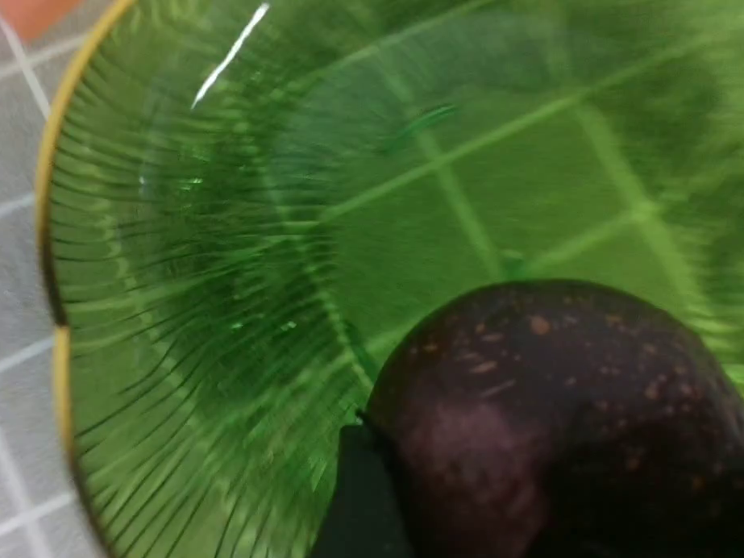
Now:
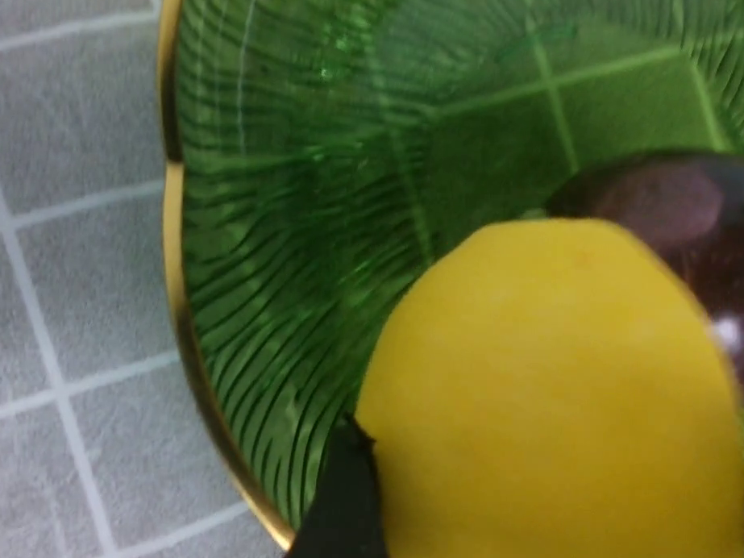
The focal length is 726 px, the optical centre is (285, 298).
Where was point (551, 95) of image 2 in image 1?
[443, 172]
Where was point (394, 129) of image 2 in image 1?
[295, 234]
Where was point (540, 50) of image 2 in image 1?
[424, 134]
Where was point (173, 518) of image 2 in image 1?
out of view
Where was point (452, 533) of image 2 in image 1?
out of view
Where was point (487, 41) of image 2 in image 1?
[372, 138]
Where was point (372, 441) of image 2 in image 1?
on the gripper
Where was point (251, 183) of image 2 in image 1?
[166, 311]
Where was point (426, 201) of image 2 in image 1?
[335, 291]
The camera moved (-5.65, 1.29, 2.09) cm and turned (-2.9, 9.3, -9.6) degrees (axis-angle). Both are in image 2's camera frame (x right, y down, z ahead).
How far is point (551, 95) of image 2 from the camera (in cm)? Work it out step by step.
Match in image 1: (443, 172)
Lens distortion: small
Corrected for the turn = (443, 172) rotated by (2.9, -9.3, 9.6) degrees = (346, 155)
Parallax in x = 346 − 551 = -205 px
Pixels from centre = 346 − 285 = 61 px
Depth = (focal length × move right − pixels from centre × move ahead) / parallax = (726 × (-5.65) − 61 × 2.09) / (-205) = (-4101.9 − 127.49) / (-205) = -4229.39 / (-205) = 20.6 cm
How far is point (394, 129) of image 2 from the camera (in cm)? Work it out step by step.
Match in image 1: (295, 234)
Lens distortion: small
Corrected for the turn = (295, 234) rotated by (2.9, -9.3, 9.6) degrees = (191, 189)
Parallax in x = 191 − 394 = -203 px
Pixels from centre = 191 − 285 = -94 px
Depth = (focal length × move right − pixels from centre × move ahead) / parallax = (726 × (-5.65) − (-94) × 2.09) / (-203) = (-4101.9 − (-196.46)) / (-203) = -3905.44 / (-203) = 19.2 cm
